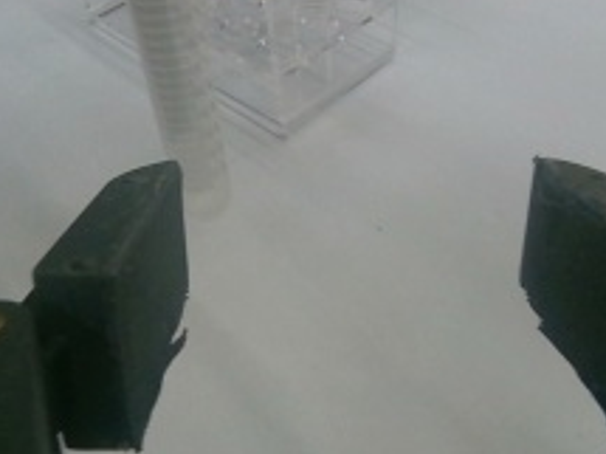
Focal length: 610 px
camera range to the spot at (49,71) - 31.4 cm
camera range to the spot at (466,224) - 23.5 cm
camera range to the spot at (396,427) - 18.6 cm
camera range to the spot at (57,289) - 7.2 cm
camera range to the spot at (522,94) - 28.3 cm
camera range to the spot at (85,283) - 7.2 cm
